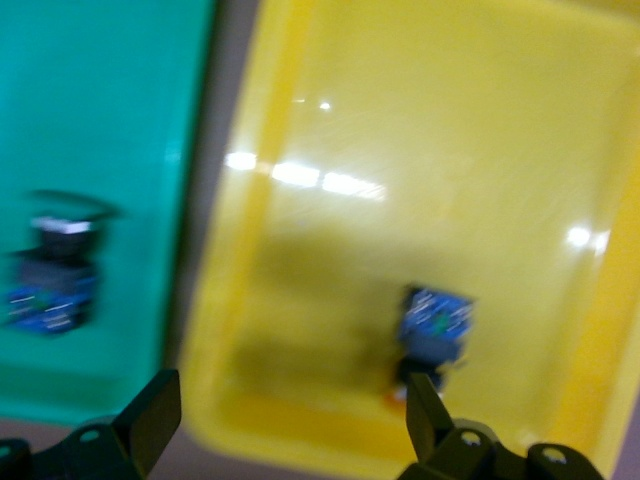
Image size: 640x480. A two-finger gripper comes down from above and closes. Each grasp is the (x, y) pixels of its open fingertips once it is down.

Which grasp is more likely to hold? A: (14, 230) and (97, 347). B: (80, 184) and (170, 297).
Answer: A

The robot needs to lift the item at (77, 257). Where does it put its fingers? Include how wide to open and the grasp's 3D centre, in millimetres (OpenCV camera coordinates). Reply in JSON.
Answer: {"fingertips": [[1, 260], [127, 283]], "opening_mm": 75, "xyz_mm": [-156, 18, 232]}

